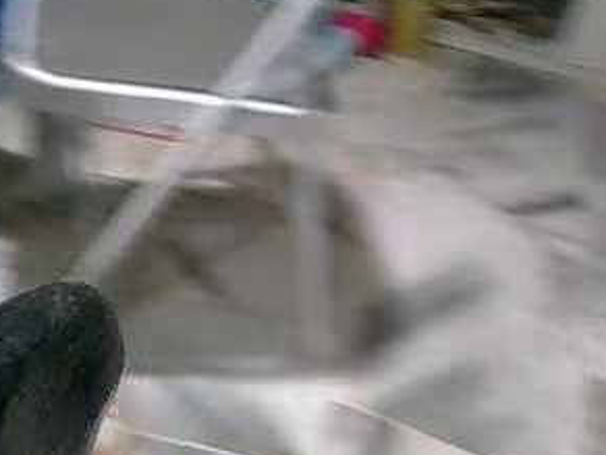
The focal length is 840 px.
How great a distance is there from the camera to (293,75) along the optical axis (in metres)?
1.005

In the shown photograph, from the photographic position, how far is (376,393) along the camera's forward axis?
1.176 metres

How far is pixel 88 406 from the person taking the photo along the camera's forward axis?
9.7 cm

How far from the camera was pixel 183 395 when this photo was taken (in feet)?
3.662

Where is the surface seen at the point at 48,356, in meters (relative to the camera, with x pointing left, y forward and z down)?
(0.025, 0.084, 0.013)

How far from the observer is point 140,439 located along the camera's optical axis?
41.19 inches

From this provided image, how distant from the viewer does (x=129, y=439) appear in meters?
1.041

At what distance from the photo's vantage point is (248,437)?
107.2 centimetres

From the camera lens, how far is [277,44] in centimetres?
90.4

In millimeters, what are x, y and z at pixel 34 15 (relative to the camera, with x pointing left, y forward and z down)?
(326, 1045, -254)

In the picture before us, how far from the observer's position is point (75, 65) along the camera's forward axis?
0.954m
